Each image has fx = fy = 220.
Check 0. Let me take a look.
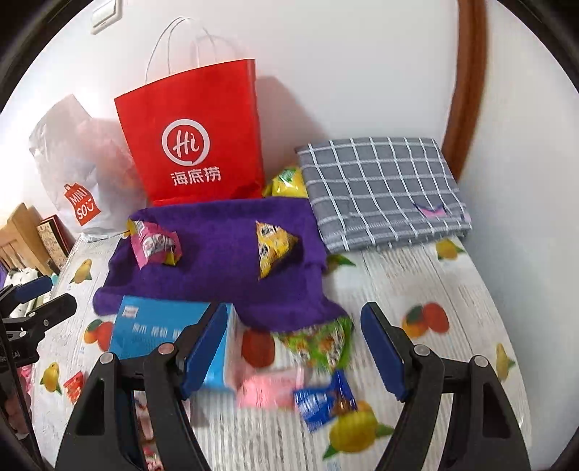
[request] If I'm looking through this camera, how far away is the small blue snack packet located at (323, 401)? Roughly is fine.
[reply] approximately 18 cm
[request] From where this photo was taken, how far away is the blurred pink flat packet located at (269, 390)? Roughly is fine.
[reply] approximately 19 cm
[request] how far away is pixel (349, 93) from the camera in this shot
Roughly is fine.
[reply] approximately 36 cm
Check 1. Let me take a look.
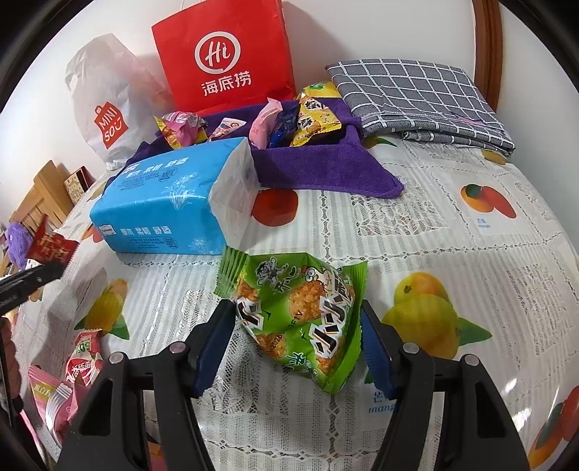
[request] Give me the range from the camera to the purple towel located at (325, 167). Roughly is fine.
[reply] approximately 18 cm
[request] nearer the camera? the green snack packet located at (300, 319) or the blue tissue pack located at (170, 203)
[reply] the green snack packet
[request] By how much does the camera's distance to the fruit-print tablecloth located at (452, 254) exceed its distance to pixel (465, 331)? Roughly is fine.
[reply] approximately 4 cm
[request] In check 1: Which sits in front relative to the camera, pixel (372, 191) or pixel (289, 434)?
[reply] pixel (289, 434)
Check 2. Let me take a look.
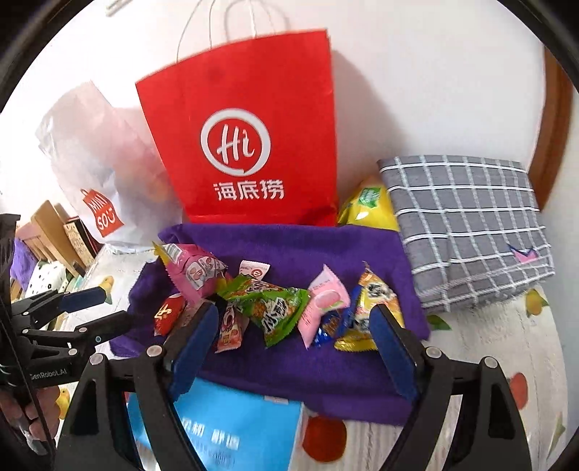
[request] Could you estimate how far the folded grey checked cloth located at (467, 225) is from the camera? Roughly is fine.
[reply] approximately 25 cm
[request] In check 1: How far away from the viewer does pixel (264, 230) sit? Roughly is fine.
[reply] approximately 17 cm
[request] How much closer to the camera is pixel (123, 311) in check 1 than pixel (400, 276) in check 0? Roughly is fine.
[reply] 17 cm
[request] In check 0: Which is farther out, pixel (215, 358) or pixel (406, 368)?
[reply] pixel (215, 358)
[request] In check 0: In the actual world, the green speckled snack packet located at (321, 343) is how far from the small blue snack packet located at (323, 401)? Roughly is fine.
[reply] approximately 6 cm
